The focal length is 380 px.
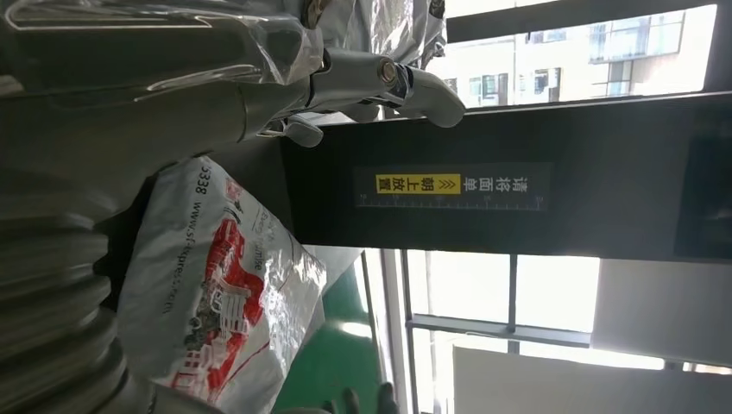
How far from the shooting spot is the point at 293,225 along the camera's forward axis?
0.467m

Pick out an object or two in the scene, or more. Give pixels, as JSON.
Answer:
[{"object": "package", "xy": [216, 302]}]
